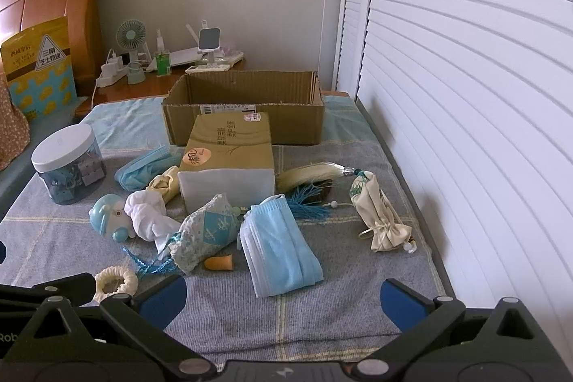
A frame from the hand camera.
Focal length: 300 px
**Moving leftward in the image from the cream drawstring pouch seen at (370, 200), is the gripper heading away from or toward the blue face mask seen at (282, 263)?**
toward

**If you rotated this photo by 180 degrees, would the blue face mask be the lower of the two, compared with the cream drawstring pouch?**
no

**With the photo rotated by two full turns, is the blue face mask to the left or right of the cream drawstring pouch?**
left

